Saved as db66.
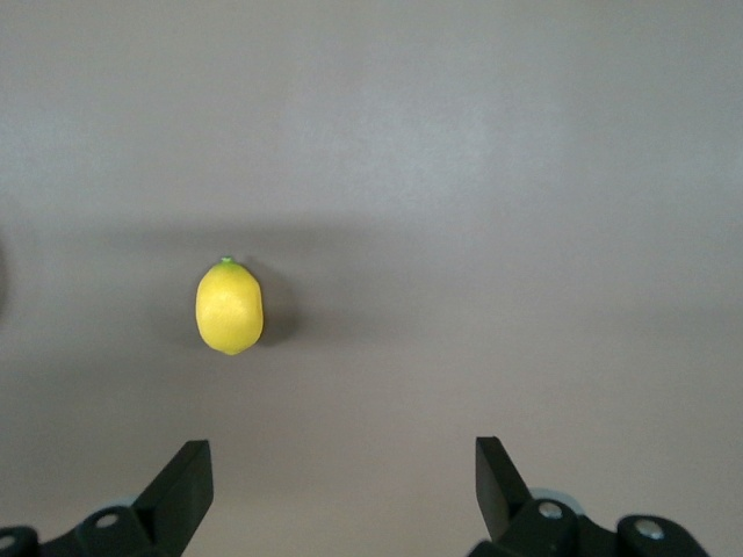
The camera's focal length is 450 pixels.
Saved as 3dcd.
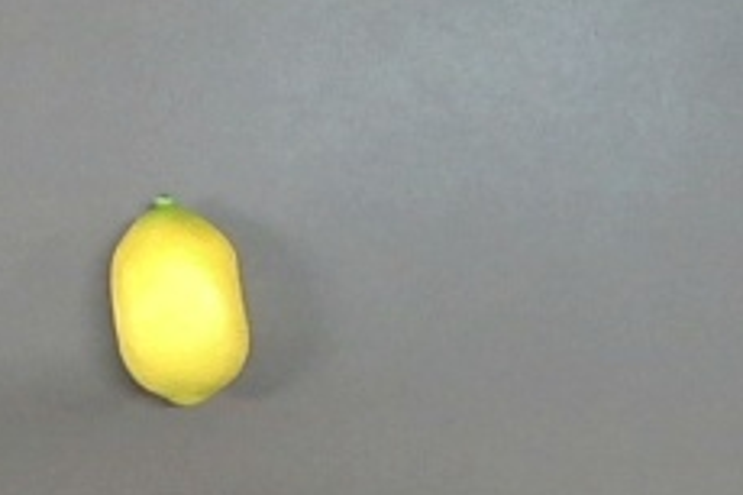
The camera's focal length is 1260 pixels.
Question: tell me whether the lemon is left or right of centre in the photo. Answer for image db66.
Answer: Left

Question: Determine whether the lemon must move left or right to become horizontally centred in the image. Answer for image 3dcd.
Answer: Right

